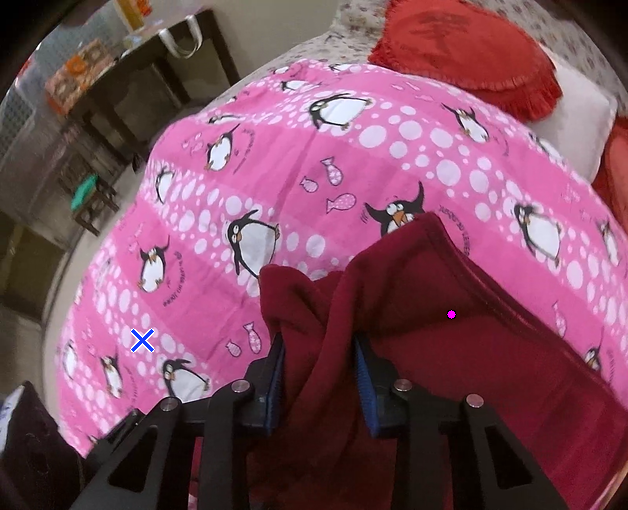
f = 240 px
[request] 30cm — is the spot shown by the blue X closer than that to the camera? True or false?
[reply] true
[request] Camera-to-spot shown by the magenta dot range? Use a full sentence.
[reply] In this image, the depth of the spot shown by the magenta dot is roughly 11.2cm.
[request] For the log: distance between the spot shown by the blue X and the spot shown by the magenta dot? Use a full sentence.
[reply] The estimated distance from the spot shown by the magenta dot to the spot shown by the blue X is 25.3cm.
